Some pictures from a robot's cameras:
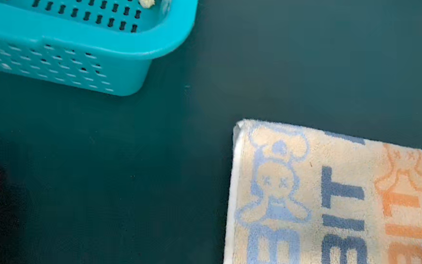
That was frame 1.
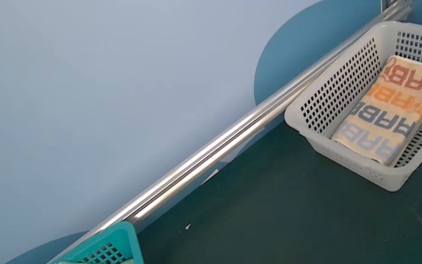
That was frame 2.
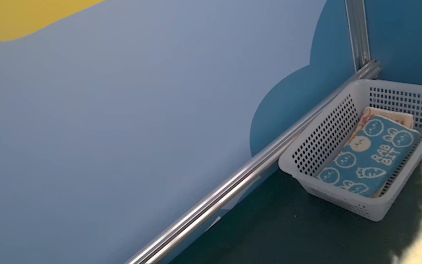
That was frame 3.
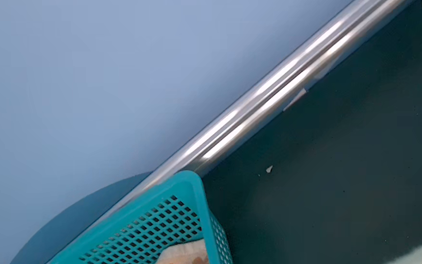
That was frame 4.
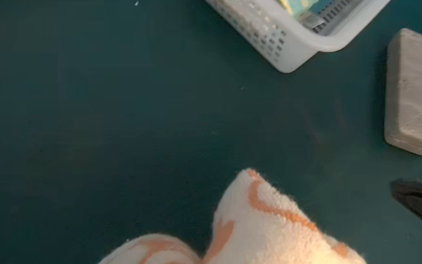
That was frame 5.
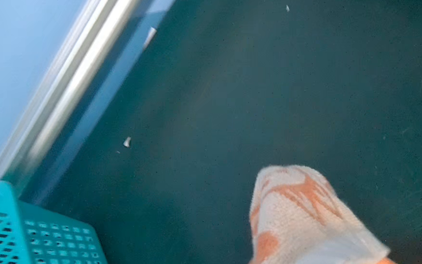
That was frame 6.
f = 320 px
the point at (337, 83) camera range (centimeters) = 27.5
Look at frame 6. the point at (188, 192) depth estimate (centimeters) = 35.5
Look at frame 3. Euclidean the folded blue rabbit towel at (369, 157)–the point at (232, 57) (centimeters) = 35.9
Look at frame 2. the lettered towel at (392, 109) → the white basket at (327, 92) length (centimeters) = 13.5
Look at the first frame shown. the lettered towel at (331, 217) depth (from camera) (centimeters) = 25.4
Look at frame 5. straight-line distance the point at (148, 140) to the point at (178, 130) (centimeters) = 2.9
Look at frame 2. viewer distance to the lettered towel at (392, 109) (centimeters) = 58.8
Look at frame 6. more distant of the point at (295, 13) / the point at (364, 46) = point at (295, 13)
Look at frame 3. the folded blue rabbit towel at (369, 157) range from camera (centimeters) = 64.9
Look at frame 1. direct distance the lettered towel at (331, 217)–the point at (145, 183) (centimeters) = 14.9
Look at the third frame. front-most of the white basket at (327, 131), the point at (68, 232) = point at (68, 232)
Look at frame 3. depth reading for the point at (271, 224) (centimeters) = 68.5
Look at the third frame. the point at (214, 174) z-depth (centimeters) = 75.5
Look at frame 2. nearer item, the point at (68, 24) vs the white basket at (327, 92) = point at (68, 24)
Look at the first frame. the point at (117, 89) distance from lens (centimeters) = 25.8
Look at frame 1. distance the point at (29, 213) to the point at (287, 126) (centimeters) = 19.1
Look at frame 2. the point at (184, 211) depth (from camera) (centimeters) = 66.2
